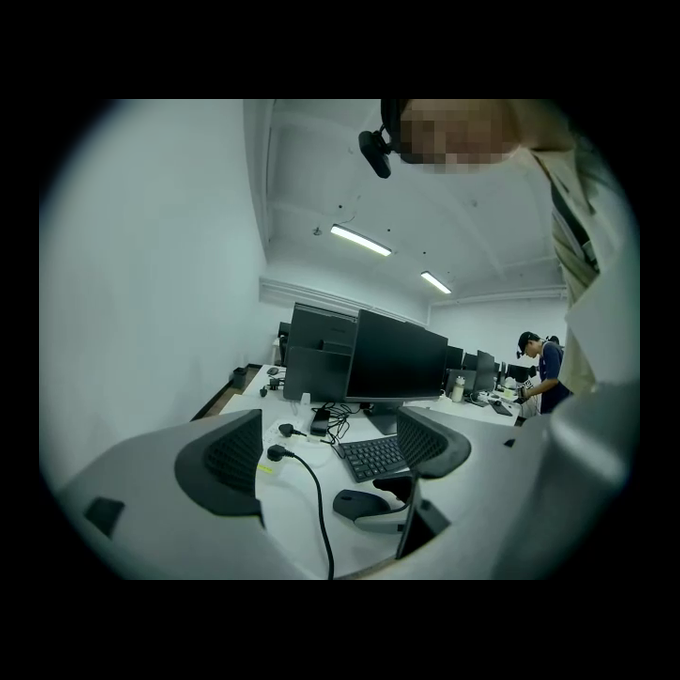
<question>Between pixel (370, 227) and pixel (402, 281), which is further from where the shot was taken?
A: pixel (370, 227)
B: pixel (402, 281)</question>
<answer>B</answer>
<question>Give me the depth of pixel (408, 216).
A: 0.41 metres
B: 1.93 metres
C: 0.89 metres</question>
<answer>B</answer>
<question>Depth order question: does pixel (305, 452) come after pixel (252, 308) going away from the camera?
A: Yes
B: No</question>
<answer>B</answer>
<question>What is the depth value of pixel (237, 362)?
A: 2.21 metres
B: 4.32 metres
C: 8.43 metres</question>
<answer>A</answer>
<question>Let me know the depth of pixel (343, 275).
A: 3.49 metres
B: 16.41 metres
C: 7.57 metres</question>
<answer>A</answer>
